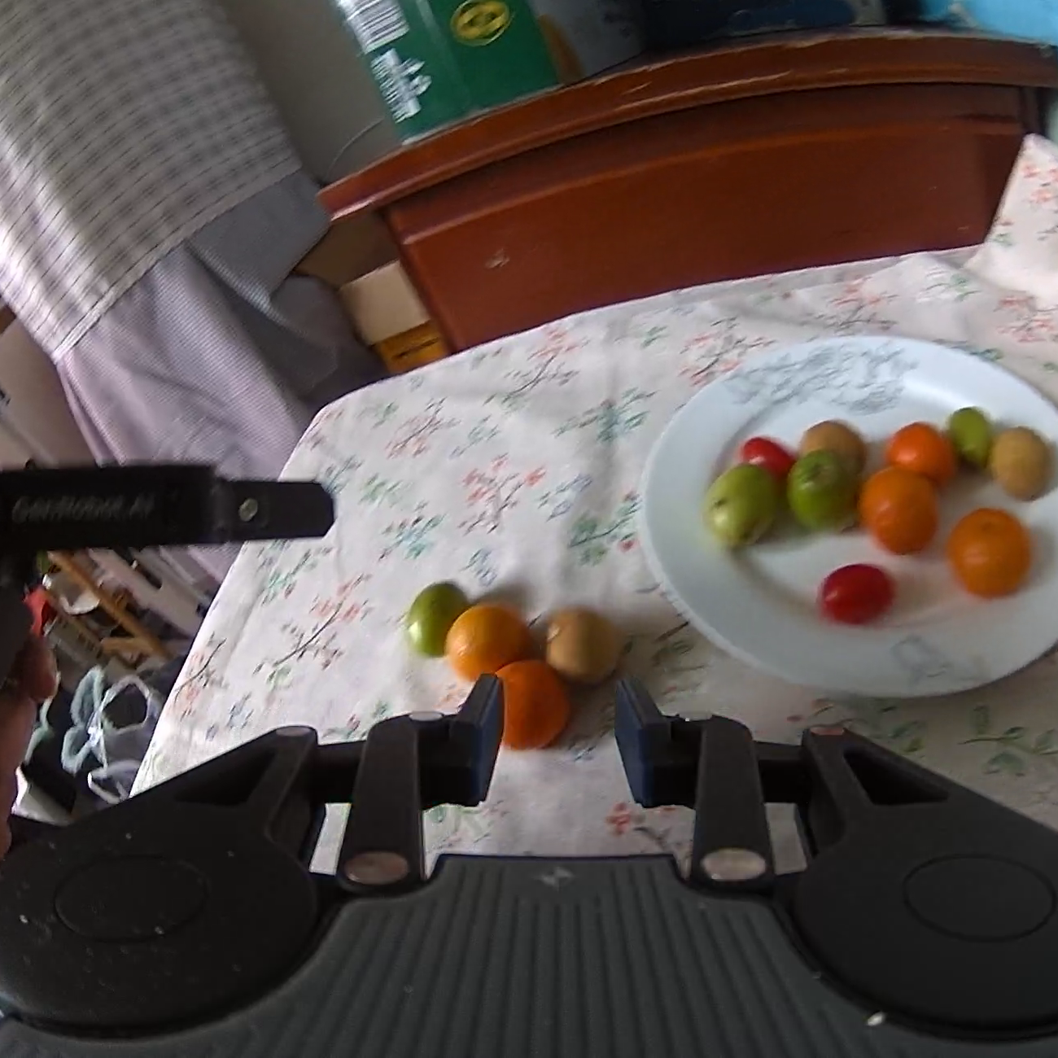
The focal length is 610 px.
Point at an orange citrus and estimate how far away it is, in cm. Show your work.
Location: (487, 637)
Endpoints: (446, 656), (522, 621)
Size in pixels = √((522 - 446)² + (656 - 621)²) = 84 px
Physical size ≈ 3.3 cm
Distance = focal length · physical size / size in pixels = 610 · 3.3 / 84 = 24.0 cm
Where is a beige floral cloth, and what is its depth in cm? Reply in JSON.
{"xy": [491, 468], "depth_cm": 34.0}
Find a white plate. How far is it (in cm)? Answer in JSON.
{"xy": [944, 640], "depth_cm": 16.9}
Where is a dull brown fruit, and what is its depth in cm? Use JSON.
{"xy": [1020, 465], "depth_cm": 18.3}
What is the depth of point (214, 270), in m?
0.471
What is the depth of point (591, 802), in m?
0.192
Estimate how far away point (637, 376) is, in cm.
34.3
